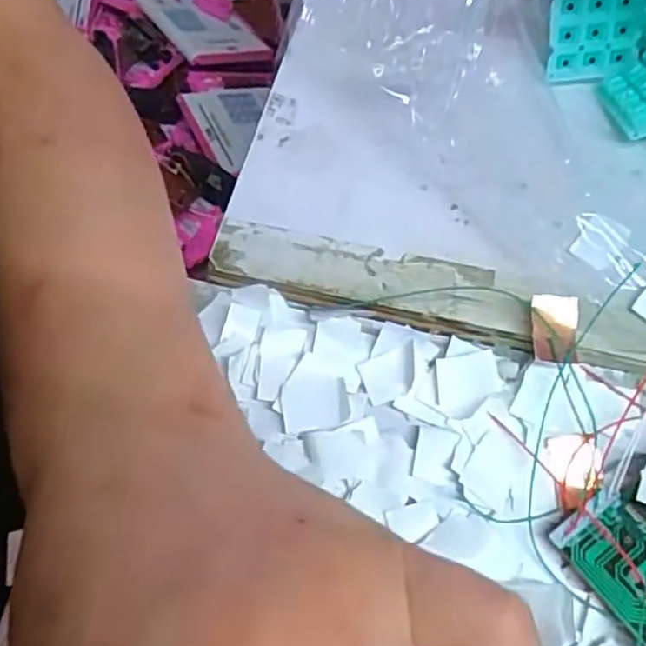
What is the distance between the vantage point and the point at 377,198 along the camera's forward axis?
0.334m

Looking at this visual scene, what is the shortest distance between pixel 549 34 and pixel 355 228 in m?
0.154

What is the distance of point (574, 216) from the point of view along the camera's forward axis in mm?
319

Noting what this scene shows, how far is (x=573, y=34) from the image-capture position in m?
0.350

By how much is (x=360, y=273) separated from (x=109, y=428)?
173 mm

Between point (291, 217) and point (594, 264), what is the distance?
14.8 cm

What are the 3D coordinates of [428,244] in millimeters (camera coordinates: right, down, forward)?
(51, -38, 322)

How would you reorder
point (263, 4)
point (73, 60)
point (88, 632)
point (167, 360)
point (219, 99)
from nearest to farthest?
point (88, 632), point (167, 360), point (73, 60), point (219, 99), point (263, 4)

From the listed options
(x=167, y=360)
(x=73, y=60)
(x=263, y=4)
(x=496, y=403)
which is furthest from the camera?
(x=263, y=4)

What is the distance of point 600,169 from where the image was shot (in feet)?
1.107

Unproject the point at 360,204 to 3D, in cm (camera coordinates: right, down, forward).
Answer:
(1.9, -5.8, 33.2)

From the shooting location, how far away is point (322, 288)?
312 mm

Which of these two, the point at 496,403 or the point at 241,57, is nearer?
the point at 496,403

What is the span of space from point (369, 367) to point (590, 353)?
0.101 m

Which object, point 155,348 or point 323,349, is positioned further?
point 323,349

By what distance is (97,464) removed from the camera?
15.9 cm

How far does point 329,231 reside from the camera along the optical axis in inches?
12.77

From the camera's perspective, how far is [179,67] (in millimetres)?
894

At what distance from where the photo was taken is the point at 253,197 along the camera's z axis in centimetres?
33.1

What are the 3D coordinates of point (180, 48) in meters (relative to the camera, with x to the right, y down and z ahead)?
(-0.184, -0.358, 0.888)

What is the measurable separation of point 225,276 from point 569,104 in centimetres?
21.4

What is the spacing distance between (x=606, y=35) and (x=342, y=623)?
342 millimetres

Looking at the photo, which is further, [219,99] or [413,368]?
[219,99]
